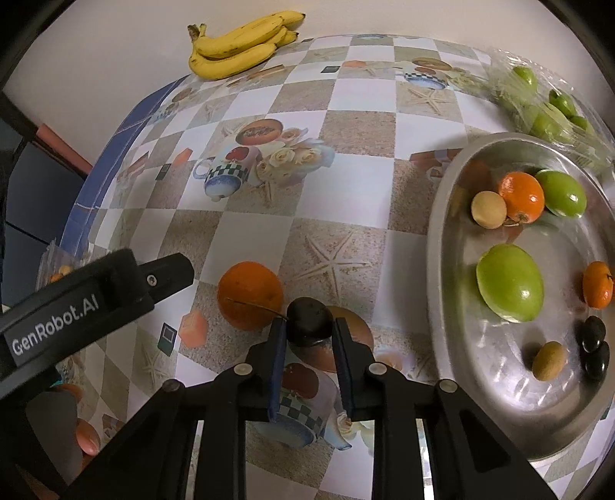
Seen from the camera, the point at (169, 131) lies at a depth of 27.7 cm.
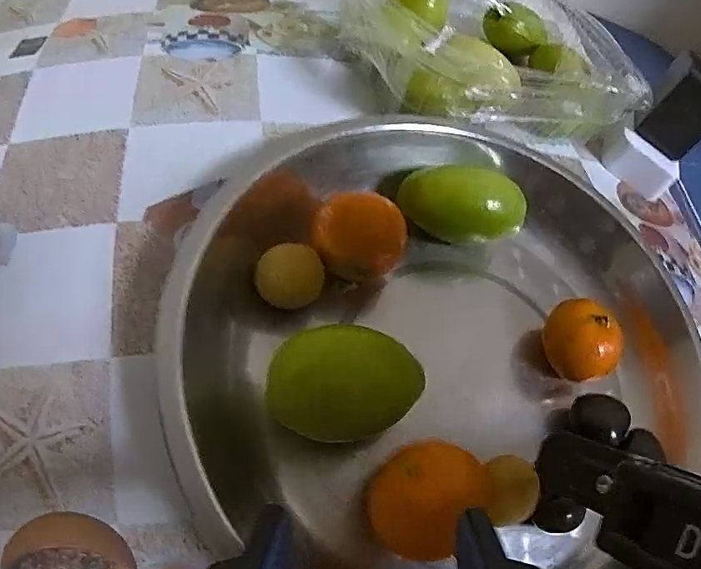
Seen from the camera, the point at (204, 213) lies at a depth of 17.8 cm.
